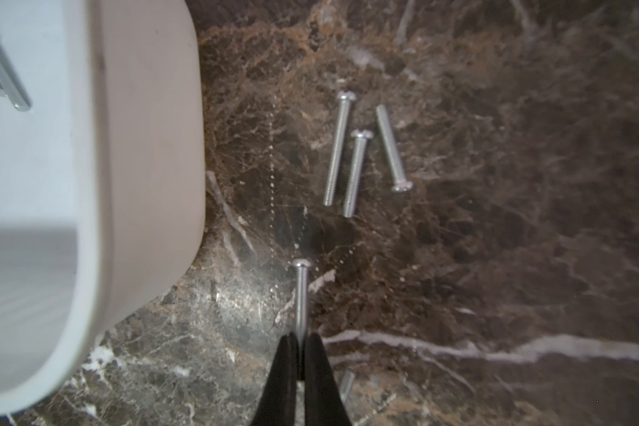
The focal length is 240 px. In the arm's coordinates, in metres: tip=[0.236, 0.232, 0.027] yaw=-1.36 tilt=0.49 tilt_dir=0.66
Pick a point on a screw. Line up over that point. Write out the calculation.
Screw: pixel (346, 96)
Where the gripper would land: (305, 328)
Offset right in the image ≈ 0.018 m
Offset up in the image ≈ 0.093 m
Image right, in the arm's axes = (cos(yaw), sin(yaw)) = (cos(-1.36), sin(-1.36)) = (0.209, -0.978)
Image up, in the arm's axes = (-sin(yaw), cos(yaw)) = (0.978, 0.209)
Move = offset right × image right + offset up × image up = 0.018 × (0.209, -0.978) + 0.093 × (0.978, 0.209) = (0.095, 0.002) m
Target = tip + move = (0.236, 0.232) + (0.095, 0.002) = (0.331, 0.234) m
Distance to move = √(0.095² + 0.002²) = 0.095 m
Lined up to begin with (within 0.02 m)? 0.095 ≥ 0.02, so no
